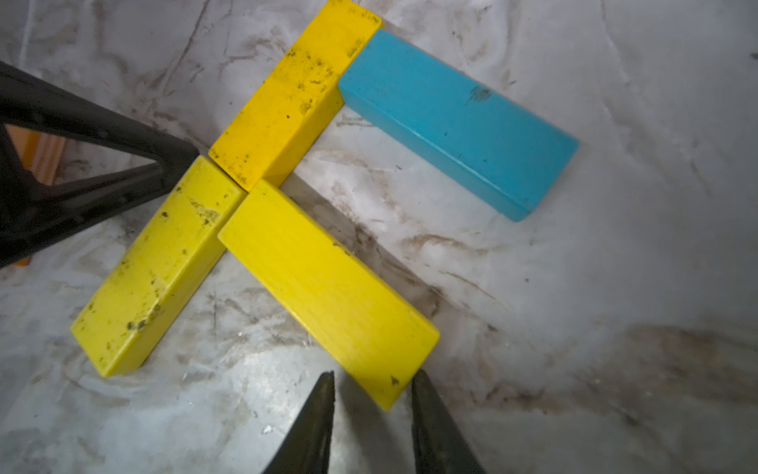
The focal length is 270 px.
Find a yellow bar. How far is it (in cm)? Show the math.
Position in the image: (328, 287)
Edges: (235, 212), (415, 373)
Apparent size = sqrt((415 - 235)^2 + (373 - 212)^2) = 241 px
Real size: about 8.8 cm
Distance from the camera = focal length * real size / apparent size = 270 * 8.8 / 241 = 9.9 cm
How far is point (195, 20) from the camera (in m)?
0.154
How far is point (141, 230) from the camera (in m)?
0.134
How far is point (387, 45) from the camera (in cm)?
11.0
